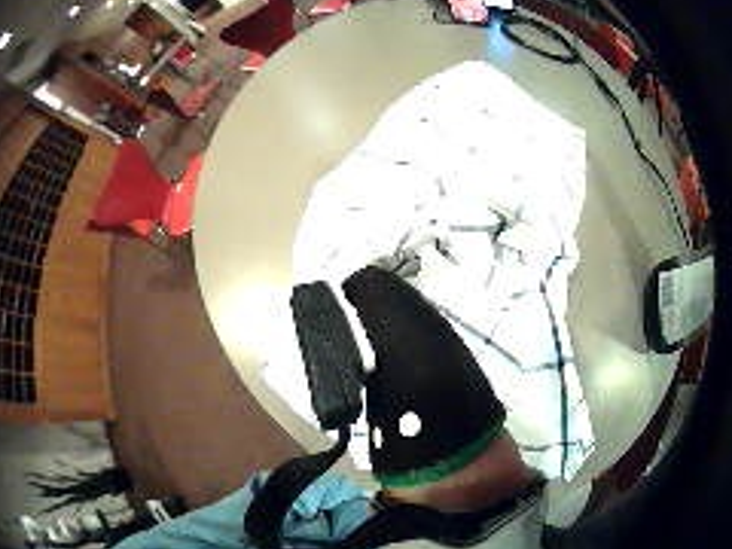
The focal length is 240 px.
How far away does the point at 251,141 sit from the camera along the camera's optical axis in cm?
31.2

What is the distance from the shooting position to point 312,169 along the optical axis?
0.887 feet

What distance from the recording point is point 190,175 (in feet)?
3.138

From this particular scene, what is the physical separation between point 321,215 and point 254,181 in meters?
0.156

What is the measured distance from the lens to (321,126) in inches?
10.86

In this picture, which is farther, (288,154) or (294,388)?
(288,154)

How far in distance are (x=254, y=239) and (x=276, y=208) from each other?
0.162 ft

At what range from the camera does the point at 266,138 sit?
0.993ft

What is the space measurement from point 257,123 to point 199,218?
188mm

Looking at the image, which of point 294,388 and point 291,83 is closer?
point 294,388

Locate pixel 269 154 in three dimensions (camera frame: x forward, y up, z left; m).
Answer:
(0.296, 0.176, 0.130)

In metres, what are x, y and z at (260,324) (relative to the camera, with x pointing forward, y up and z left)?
(0.261, -0.062, 0.124)

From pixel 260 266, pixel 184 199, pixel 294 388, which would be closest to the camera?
pixel 294 388

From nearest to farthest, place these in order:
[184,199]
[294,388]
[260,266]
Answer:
[294,388], [260,266], [184,199]

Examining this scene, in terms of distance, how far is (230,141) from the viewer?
0.330 m

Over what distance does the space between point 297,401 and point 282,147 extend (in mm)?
317

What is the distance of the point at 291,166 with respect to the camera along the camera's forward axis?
0.920 ft

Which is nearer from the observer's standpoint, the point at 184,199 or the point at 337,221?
the point at 337,221

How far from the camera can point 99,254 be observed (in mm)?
1715

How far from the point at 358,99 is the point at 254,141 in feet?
0.564

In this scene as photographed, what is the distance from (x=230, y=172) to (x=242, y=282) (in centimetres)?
19.0

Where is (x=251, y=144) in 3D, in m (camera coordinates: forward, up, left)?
(0.311, 0.208, 0.170)

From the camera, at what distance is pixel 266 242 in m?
0.276
